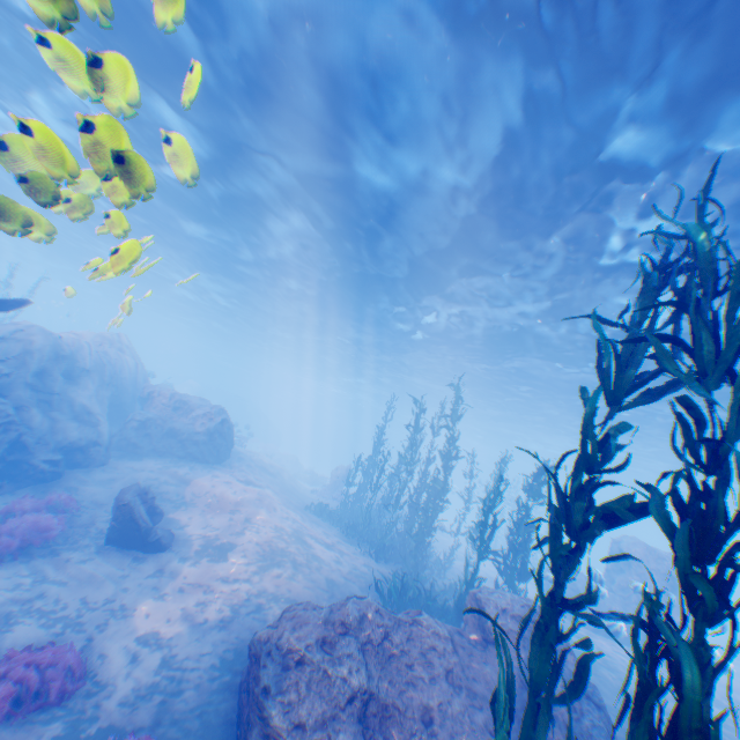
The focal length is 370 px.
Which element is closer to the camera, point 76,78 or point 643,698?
point 643,698

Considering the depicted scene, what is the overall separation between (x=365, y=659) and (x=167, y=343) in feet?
217

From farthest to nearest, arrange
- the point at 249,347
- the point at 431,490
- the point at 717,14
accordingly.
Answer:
the point at 249,347, the point at 431,490, the point at 717,14

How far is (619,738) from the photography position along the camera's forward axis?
25.2ft

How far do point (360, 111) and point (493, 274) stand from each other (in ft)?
27.5

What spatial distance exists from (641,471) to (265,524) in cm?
4277

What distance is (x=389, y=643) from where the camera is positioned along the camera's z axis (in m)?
6.89

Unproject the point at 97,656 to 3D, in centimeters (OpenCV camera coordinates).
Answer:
(-539, 566, 732)

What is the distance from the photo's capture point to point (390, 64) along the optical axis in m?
9.27

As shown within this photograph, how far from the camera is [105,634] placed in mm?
7805

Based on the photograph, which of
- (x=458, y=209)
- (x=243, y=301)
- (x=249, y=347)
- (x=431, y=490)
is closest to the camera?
(x=458, y=209)

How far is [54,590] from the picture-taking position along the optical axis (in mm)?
8562

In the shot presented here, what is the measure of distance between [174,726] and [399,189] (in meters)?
14.9

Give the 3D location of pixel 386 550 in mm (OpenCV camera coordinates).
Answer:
(693, 7477, 15289)

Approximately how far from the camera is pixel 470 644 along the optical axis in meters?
7.71

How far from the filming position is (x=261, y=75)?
1083cm

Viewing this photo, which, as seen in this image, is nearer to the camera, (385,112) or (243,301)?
(385,112)

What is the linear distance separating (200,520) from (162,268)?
26133 mm

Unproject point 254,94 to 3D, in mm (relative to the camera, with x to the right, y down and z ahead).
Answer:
(-3583, -8589, 11523)

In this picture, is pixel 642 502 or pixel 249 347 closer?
pixel 642 502

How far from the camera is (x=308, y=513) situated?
60.0ft

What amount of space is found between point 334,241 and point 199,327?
3869cm

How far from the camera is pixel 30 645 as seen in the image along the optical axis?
6805 mm
